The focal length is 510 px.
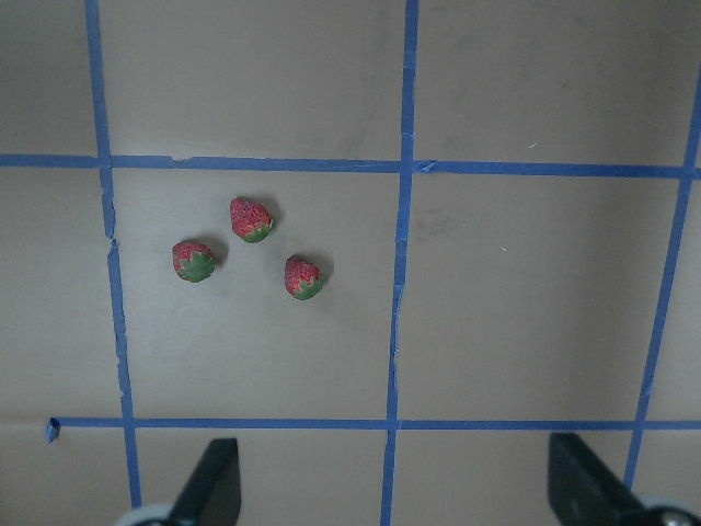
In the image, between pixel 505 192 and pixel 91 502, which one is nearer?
pixel 505 192

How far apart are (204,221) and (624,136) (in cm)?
35.1

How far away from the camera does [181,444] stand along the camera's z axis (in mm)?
473

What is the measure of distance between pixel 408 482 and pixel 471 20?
41.1cm

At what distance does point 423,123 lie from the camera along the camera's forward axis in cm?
40.6

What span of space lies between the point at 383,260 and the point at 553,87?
19.3 cm

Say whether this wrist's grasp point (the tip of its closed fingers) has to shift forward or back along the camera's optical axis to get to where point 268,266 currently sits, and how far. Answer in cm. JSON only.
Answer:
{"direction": "forward", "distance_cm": 27.3}

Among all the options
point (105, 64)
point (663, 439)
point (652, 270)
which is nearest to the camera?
point (105, 64)

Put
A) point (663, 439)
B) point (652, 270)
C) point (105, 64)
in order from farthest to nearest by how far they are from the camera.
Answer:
1. point (663, 439)
2. point (652, 270)
3. point (105, 64)

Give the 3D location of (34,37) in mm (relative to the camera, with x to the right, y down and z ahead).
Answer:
(-240, -172, 382)

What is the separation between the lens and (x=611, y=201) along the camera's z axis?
426 millimetres

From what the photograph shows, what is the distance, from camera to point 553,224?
0.429 m

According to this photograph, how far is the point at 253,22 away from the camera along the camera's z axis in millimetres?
384

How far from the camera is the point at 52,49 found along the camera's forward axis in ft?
1.262

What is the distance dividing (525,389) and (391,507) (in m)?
0.175

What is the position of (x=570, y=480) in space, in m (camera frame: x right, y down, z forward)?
(0.056, 0.055, 0.131)

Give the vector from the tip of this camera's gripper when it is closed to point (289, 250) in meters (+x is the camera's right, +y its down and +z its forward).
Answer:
(-0.065, -0.070, 0.270)

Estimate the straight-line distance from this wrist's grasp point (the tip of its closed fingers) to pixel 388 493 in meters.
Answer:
0.371

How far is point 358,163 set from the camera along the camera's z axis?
16.26 inches

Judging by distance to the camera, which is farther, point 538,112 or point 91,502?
point 91,502

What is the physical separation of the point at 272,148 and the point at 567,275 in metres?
0.274

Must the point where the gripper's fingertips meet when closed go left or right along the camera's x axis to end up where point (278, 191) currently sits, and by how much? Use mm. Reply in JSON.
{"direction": "left", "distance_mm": 72}

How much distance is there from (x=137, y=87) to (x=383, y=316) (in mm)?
272

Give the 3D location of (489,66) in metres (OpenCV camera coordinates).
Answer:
(0.107, -0.155, 0.396)

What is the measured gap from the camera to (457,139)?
1.345 ft

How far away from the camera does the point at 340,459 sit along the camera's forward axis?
48.2 cm

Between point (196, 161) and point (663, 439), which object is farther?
point (663, 439)
